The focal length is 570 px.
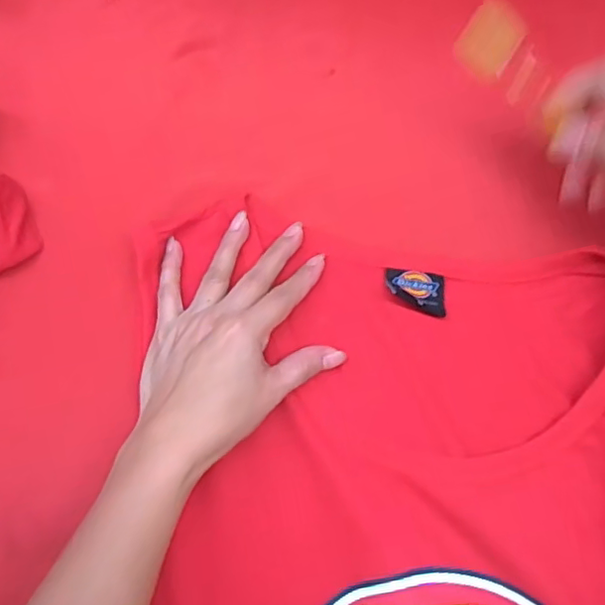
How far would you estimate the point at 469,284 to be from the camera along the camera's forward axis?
0.394m

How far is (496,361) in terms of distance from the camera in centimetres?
39.2

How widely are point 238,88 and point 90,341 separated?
215mm

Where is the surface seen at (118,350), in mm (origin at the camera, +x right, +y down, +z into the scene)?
(-123, 30, 372)

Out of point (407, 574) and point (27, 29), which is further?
point (27, 29)

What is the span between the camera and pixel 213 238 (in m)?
0.390

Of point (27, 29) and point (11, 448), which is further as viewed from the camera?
point (27, 29)

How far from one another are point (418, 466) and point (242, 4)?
362 mm

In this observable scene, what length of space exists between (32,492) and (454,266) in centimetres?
30.9

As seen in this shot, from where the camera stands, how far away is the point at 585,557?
36.8cm

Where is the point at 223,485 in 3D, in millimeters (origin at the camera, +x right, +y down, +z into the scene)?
(-50, 109, 360)

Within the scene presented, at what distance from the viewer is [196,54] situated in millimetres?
424

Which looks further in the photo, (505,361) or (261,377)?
(505,361)

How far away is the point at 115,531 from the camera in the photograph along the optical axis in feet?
0.980

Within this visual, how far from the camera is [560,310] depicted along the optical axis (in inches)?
15.20

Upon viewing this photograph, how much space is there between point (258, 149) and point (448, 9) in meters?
0.198

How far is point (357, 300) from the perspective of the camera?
0.390 m

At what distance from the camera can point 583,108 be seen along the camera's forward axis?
32.4 cm

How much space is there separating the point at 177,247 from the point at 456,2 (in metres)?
0.299

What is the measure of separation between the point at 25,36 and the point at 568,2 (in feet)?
1.391

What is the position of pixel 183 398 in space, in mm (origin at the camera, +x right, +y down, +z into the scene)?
(-69, 52, 328)
